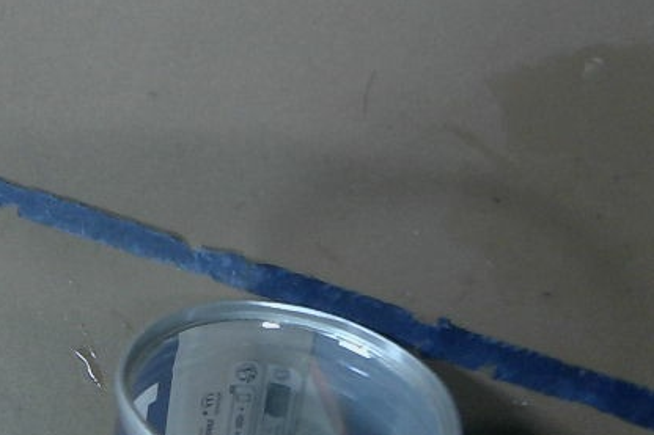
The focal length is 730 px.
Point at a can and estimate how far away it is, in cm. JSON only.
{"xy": [239, 390], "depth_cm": 17.7}
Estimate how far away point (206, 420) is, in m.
0.173
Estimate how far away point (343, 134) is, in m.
0.188
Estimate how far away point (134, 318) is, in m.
0.214
